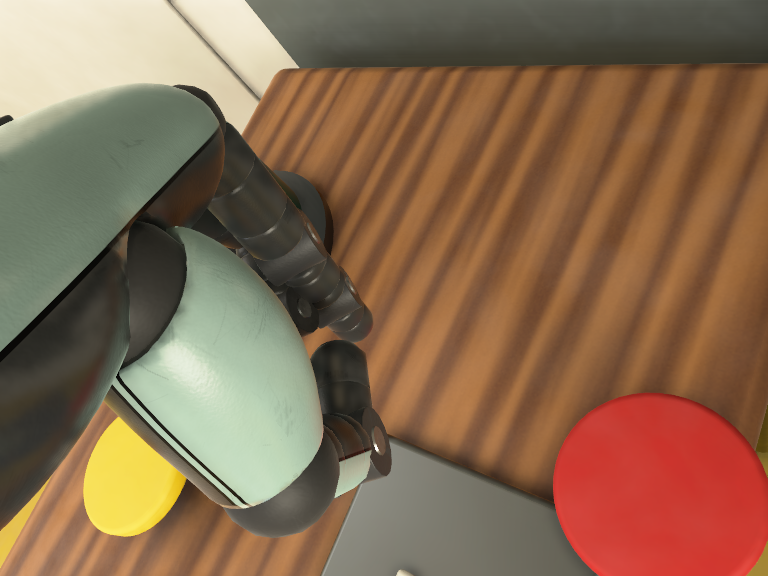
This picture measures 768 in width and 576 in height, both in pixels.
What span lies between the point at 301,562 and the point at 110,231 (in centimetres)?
36.2

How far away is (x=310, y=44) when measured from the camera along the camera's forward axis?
65.7 cm

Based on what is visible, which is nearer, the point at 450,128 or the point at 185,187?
the point at 185,187

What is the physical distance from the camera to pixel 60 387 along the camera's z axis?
0.067 m

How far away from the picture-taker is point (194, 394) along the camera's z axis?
0.089 meters

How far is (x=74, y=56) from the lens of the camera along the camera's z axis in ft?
3.141

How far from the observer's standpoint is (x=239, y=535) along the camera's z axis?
42.3 cm

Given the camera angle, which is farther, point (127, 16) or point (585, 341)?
point (127, 16)

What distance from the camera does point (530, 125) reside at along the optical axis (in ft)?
1.507

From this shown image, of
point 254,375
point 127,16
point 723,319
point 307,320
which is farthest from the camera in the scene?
point 127,16

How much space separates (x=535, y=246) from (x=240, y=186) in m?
0.301

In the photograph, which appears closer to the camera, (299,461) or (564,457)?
(299,461)

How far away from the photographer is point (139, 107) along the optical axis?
0.104 metres

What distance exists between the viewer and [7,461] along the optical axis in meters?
0.062

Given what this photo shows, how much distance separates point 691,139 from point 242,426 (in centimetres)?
38.6

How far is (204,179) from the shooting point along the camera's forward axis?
0.364 ft

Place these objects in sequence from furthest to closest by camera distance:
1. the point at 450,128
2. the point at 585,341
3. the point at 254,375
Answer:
the point at 450,128 → the point at 585,341 → the point at 254,375

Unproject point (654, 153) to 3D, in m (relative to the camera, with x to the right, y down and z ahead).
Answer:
(0.174, -0.086, 0.402)

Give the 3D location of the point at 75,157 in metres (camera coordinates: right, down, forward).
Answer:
(-0.041, -0.017, 0.083)

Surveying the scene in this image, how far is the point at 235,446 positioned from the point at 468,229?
365mm

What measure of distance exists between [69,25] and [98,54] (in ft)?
0.185

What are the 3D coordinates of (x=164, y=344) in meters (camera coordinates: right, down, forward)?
(-0.030, 0.008, 0.085)

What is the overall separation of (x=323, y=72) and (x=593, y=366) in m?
0.399
